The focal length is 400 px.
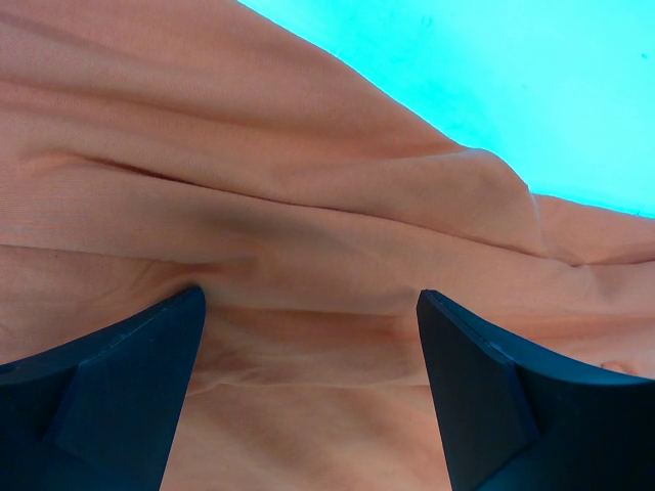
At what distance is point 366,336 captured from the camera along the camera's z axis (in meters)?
0.167

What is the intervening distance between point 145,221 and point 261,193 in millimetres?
39

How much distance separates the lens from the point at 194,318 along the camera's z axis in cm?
14.2

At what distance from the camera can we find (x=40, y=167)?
0.404ft

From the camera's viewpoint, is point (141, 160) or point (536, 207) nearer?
point (141, 160)

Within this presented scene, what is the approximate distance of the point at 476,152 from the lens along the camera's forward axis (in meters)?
0.157

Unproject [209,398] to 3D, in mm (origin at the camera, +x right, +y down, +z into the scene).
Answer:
(-45, 57, 156)

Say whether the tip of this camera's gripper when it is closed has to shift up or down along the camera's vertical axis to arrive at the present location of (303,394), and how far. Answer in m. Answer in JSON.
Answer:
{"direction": "down", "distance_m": 0.045}

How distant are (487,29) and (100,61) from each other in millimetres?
147

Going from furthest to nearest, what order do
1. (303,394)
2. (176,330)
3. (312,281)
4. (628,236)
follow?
(628,236) > (303,394) > (312,281) > (176,330)

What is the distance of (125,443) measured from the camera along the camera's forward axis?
0.093 m

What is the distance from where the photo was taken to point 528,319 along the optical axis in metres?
0.188

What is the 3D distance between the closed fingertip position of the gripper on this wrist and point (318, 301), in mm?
8

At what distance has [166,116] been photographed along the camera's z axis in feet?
0.429

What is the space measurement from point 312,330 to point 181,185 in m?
0.074

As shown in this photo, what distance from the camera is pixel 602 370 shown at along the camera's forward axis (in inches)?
2.82

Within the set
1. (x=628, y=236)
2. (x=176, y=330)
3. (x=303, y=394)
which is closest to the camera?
(x=176, y=330)

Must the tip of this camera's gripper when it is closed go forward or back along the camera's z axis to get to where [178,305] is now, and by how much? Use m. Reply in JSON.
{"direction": "back", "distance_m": 0.023}

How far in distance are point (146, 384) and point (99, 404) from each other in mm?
21

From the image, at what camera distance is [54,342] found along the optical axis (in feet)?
0.442

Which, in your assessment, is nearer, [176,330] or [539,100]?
[176,330]

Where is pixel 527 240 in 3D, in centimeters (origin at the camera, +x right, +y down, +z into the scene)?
(9.2, -0.5, 17.8)

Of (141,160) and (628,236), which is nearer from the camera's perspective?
(141,160)

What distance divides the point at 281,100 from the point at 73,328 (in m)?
0.106

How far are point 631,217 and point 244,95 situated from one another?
0.660 feet

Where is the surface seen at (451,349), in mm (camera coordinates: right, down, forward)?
(35, 27, 109)

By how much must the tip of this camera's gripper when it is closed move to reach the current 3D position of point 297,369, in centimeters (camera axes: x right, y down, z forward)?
(-0.5, 3.0, 1.0)
